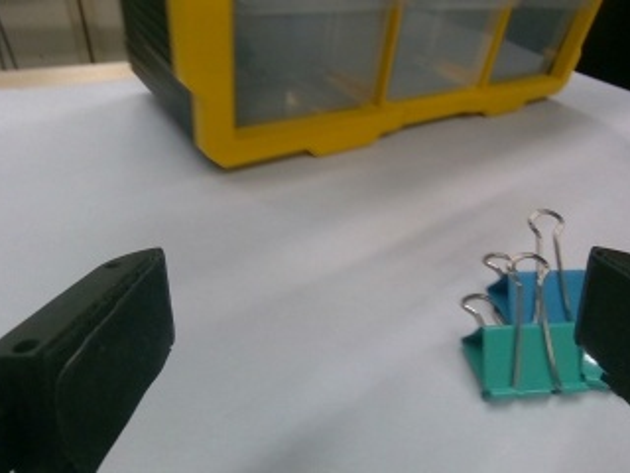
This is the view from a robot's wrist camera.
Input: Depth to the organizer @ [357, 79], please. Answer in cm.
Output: Approximately 28.9 centimetres.
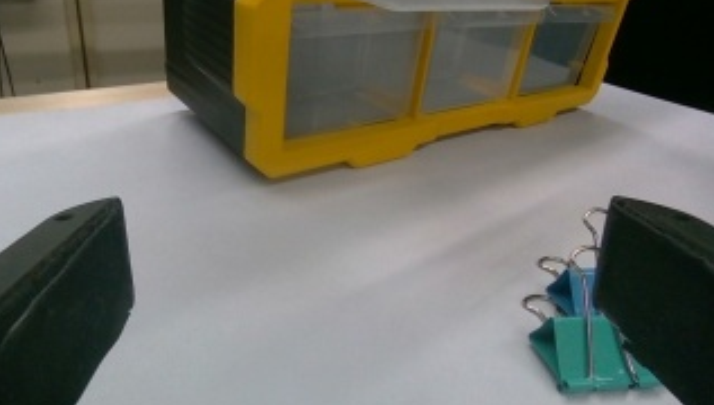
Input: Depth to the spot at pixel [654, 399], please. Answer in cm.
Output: Approximately 20.2 centimetres.
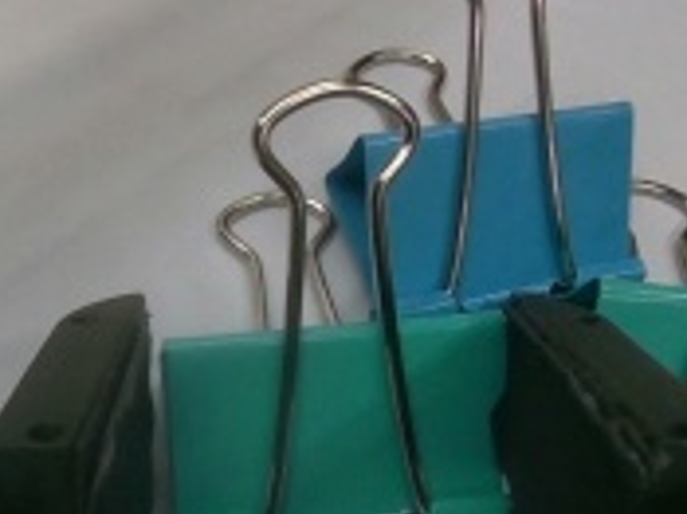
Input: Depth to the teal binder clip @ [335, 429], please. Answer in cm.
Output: Approximately 9.1 centimetres.
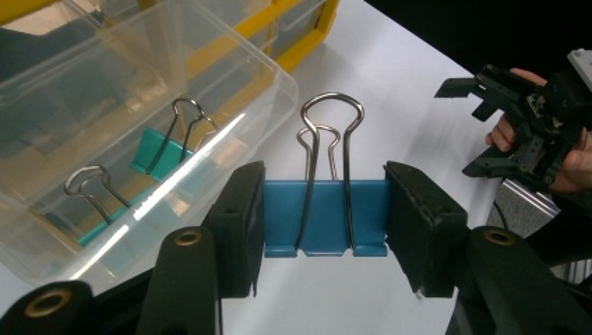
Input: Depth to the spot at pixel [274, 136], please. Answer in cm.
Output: Approximately 35.3 centimetres.
